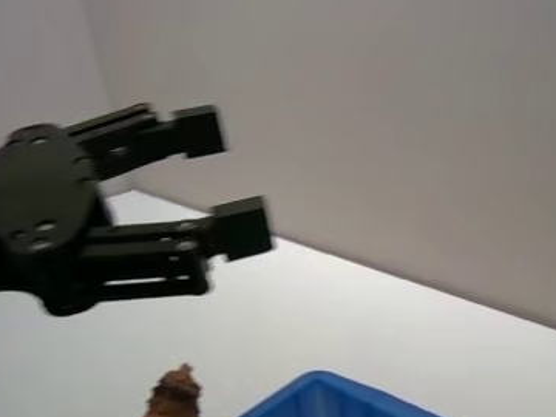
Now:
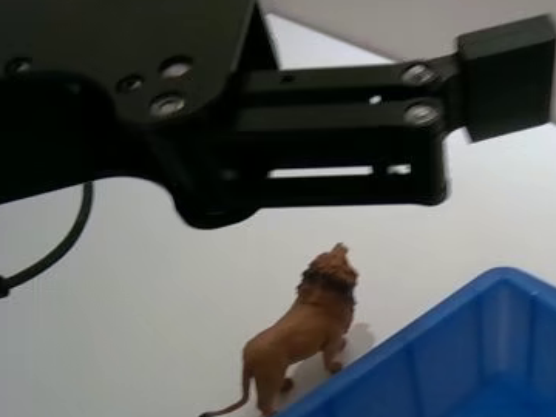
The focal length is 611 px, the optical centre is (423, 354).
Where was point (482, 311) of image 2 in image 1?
[301, 406]
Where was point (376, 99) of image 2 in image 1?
[165, 239]
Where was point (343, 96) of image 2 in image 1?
[146, 238]
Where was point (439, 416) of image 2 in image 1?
out of view
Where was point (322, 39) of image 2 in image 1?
[178, 210]
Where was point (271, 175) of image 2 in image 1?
[104, 284]
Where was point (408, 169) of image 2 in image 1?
[187, 277]
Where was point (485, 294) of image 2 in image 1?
[302, 392]
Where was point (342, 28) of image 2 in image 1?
[196, 201]
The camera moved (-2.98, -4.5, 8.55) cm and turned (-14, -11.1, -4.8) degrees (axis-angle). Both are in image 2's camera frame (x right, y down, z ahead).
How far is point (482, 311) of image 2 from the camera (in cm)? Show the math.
In image 1: (301, 406)
Lens distortion: small
Without the rotation = (301, 406) rotated by (14, 11.1, 4.8) degrees = (423, 250)
Parallax in y = 250 - 311 = -61 px
Pixels from centre = 250 - 354 = -104 px
Depth = (focal length × move down - pixels from centre × move ahead) / parallax = (611 × (-4.5) - (-104) × 8.55) / (-61) = (-2749.5 - (-889.2)) / (-61) = -1860.3 / (-61) = 30.5 cm
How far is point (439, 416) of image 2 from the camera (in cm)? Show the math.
In image 1: out of view, so can't triangulate
Estimated depth ≈ 33.2 cm
